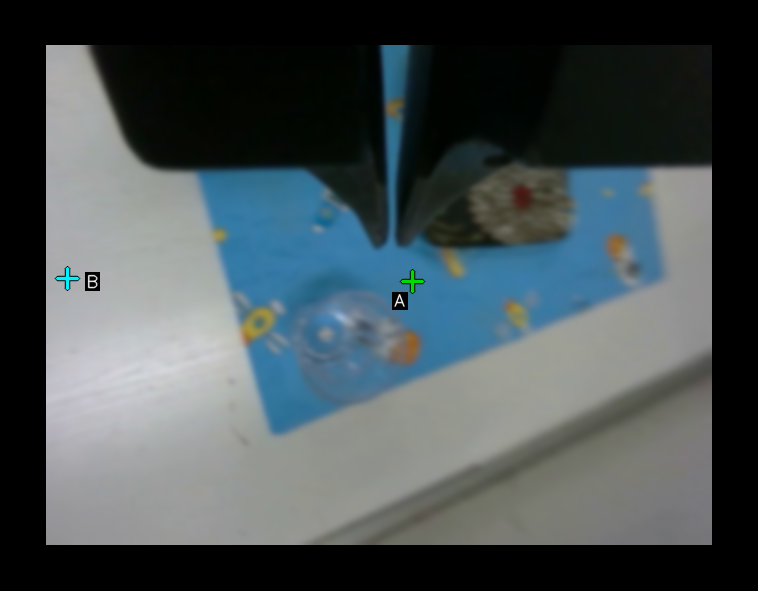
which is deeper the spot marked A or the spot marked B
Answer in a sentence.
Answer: The farther one is the spot marked A.
